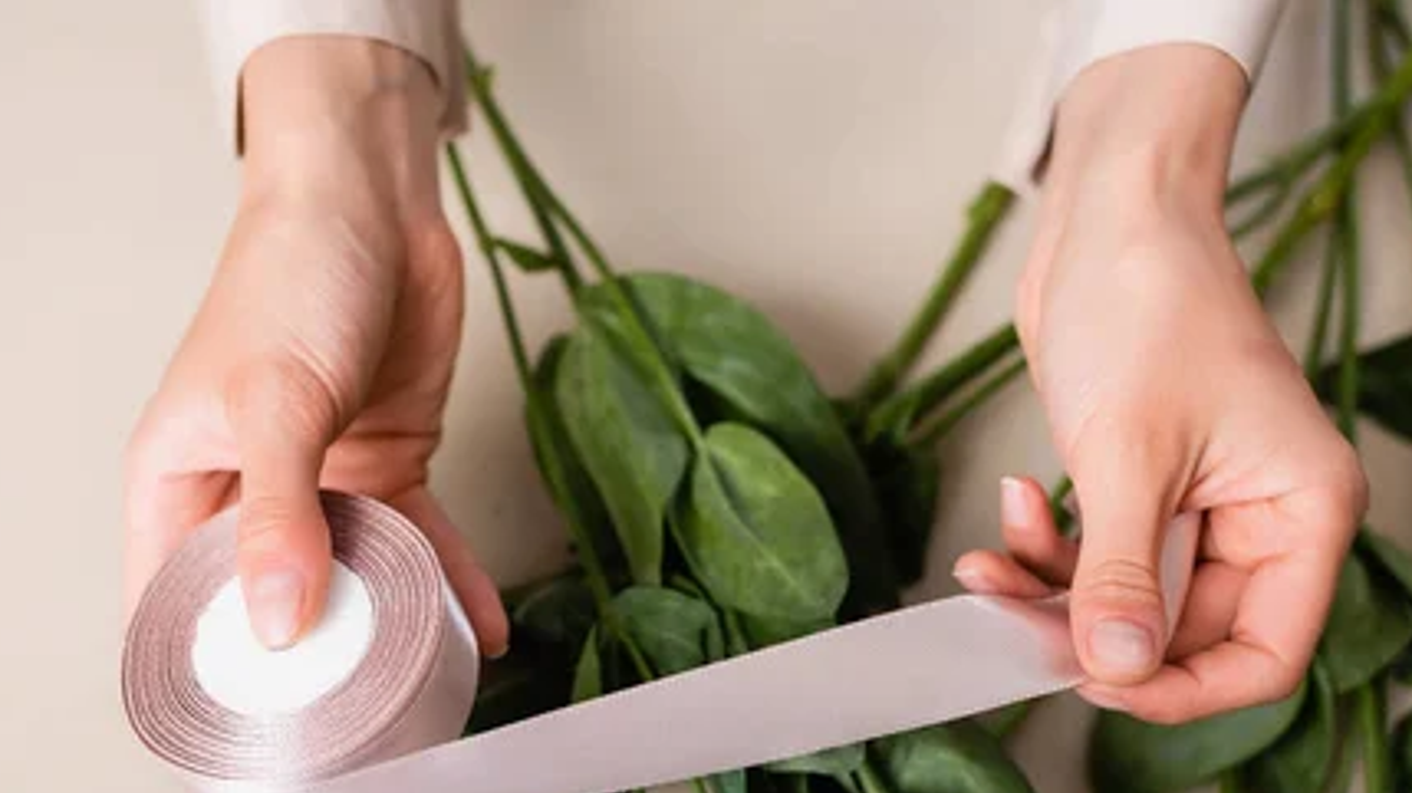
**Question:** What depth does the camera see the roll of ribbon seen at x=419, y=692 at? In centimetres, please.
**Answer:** 52.3 cm

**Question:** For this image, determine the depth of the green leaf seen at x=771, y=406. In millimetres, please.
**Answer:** 657 mm

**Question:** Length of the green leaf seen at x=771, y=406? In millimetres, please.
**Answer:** 114 mm

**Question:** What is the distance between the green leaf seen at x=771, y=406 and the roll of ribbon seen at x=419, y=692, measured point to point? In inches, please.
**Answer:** 7.1 in

